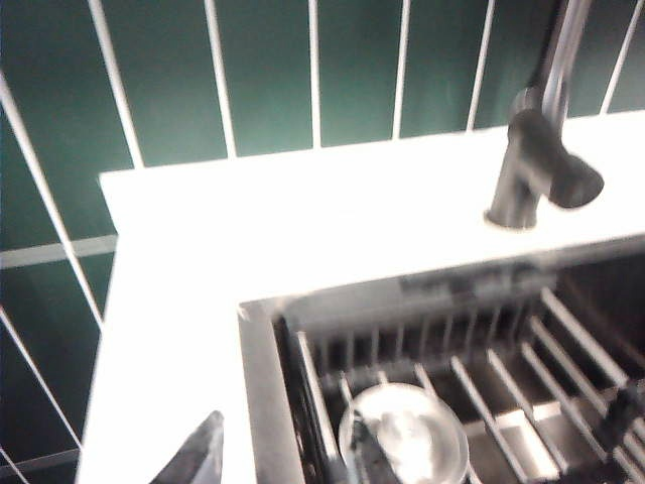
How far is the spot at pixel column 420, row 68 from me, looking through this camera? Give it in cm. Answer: 40.7
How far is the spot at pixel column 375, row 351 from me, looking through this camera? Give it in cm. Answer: 35.1
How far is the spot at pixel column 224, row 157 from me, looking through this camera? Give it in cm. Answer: 40.7
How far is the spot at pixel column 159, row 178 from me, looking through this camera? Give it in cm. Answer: 39.5
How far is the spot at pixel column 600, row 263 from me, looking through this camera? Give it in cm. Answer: 39.1
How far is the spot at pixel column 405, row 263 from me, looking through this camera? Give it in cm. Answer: 38.2
